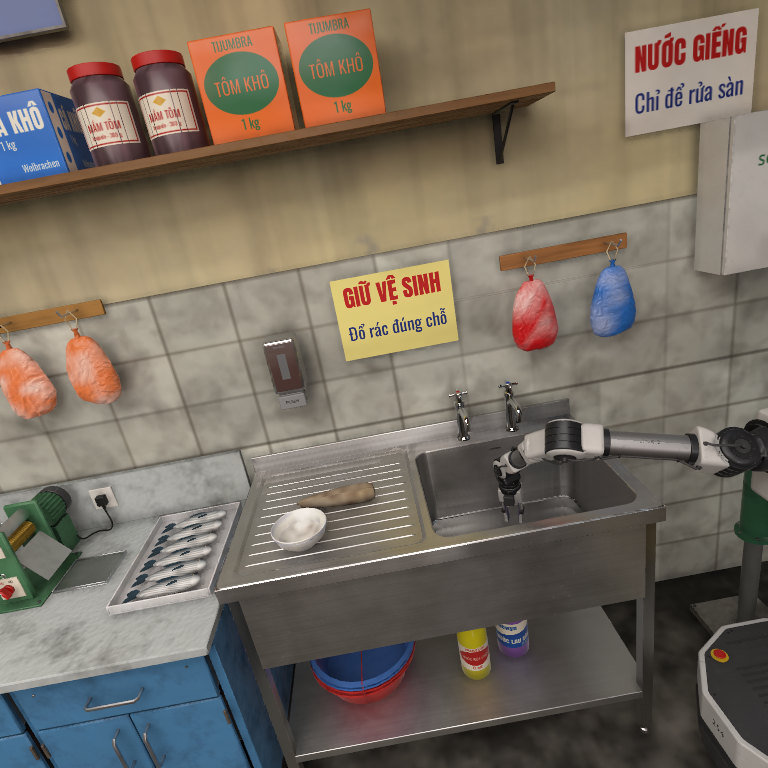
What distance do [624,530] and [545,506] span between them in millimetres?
514

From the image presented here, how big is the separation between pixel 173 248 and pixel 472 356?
1061 millimetres

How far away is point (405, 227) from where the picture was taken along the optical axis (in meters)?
1.625

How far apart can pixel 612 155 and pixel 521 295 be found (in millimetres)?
520

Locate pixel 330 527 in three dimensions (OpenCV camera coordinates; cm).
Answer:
(-15.8, 42.5, 148.1)

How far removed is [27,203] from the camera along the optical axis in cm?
152.8

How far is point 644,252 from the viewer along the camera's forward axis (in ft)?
5.571

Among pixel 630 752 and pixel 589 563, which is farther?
pixel 630 752

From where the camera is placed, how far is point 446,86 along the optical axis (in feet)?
4.903

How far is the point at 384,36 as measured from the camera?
144.1cm

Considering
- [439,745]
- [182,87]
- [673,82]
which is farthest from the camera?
[439,745]

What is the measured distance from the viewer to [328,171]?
1.553 meters

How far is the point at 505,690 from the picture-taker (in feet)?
5.406

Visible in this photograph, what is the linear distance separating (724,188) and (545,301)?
2.005ft

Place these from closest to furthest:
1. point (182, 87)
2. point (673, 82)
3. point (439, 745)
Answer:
1. point (182, 87)
2. point (673, 82)
3. point (439, 745)

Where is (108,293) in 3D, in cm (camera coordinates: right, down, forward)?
(-90.1, -29.6, 163.5)

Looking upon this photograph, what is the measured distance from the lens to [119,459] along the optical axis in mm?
1833

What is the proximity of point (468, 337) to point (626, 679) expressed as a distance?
122.5 cm

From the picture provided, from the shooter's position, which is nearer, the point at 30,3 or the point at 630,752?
the point at 30,3

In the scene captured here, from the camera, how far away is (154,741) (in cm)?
139.3

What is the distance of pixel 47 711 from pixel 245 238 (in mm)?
1437

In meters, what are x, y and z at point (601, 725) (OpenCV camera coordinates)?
(0.733, 1.151, 1.685)
